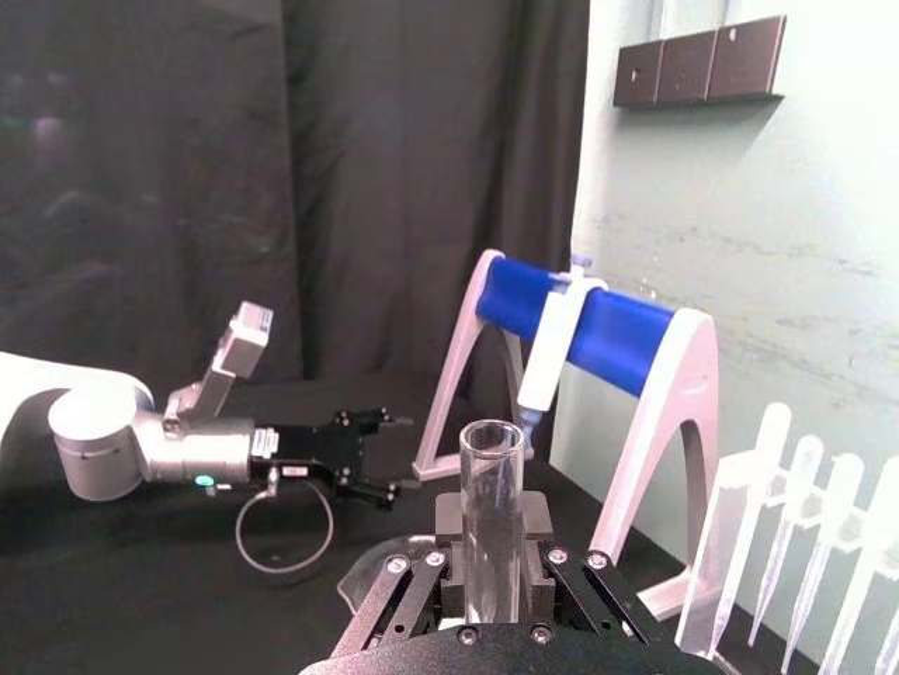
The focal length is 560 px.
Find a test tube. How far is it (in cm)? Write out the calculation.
Location: (493, 494)
Edges: (462, 521), (522, 520)
Apparent span = √((522 − 462)² + (521 − 520)²) = 60 px
Physical span ≈ 1.6 cm
Depth = focal length × physical span ÷ apparent span = 560 × 1.6 ÷ 60 = 14.9 cm
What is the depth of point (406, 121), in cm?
86.2
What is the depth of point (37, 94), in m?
0.662
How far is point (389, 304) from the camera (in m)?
0.960
